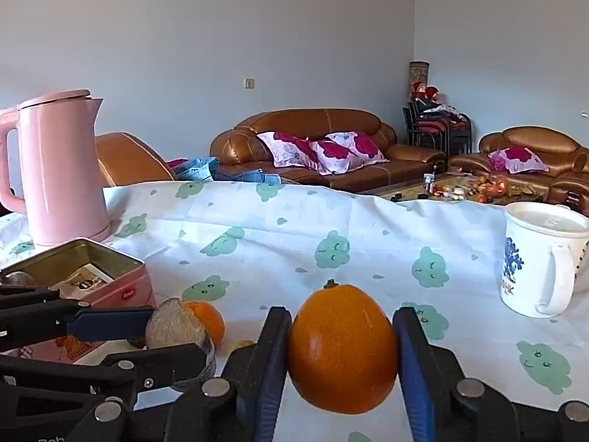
Reading this photo right to left, which comes first, the mug or the orange at pixel (342,346)?
the mug

On the horizontal interval spanning the centers of the mug and the orange at pixel (342,346), which end, right or left, is the orange at pixel (342,346) at?
left

Is the claim 'the mug is nearer the camera than the orange at pixel (342,346)' true?
no

Pulled directly away from the camera, would the orange at pixel (342,346) lead the way ahead of the mug?
no

Sweeping upward from the bottom border of the picture, would the orange at pixel (342,346) be reached after the mug?
no

